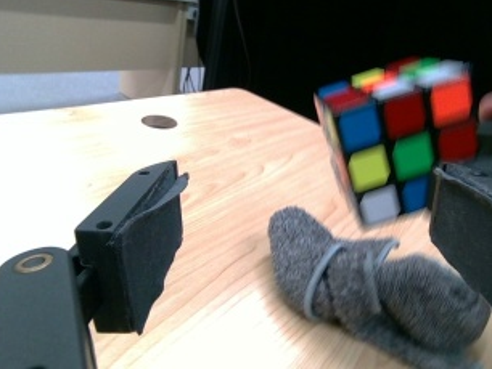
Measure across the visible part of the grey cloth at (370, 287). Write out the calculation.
Actual size ≈ 15.4 cm
Opposite edges: (270, 241), (477, 338)
Size in pixels = √((477 - 270)² + (338 - 241)²) = 229 px
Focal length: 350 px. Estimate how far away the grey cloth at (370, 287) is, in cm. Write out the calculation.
Depth = focal length × actual size / size in pixels = 350 × 15.4 / 229 = 23.5 cm
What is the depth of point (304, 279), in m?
0.240
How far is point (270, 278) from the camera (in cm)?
27.8
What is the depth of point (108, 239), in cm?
6.5
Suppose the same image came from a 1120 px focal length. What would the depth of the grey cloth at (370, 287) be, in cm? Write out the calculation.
Depth = focal length × actual size / size in pixels = 1120 × 15.4 / 229 = 75.3 cm
